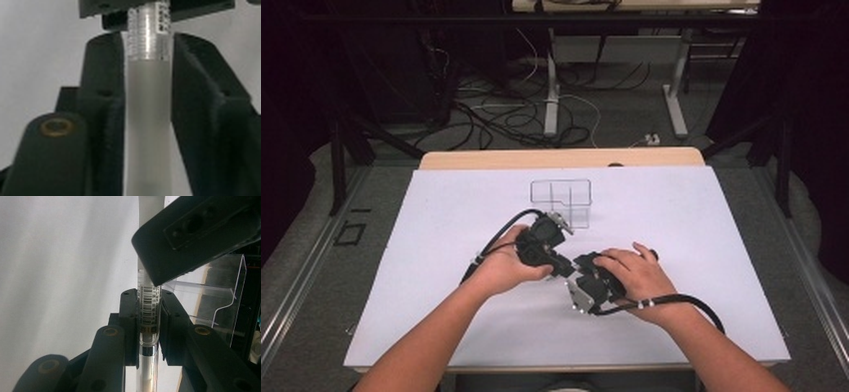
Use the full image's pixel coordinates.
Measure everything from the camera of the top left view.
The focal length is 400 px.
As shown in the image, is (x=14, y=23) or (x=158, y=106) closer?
(x=158, y=106)

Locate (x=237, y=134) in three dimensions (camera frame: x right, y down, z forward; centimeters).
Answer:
(2.1, 0.7, 8.1)

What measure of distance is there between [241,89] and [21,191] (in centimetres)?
4.8

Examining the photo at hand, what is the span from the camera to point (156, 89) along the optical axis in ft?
0.33

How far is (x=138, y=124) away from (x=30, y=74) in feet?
0.33

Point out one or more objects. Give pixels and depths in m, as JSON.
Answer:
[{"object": "pen", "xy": [148, 119], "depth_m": 0.099}]

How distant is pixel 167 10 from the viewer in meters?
0.10

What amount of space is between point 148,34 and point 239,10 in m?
0.13

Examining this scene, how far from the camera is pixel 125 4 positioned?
0.10 meters

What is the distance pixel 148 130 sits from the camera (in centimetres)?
10.0

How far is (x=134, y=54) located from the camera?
99mm

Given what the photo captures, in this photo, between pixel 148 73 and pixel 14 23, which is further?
pixel 14 23

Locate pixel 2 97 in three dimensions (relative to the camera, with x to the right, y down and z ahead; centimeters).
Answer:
(-5.8, -0.1, 18.1)

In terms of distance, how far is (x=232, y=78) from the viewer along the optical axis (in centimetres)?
8.8

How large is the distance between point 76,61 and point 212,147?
117mm

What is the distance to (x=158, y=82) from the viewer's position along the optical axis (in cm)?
9.9

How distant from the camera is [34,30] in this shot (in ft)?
0.61
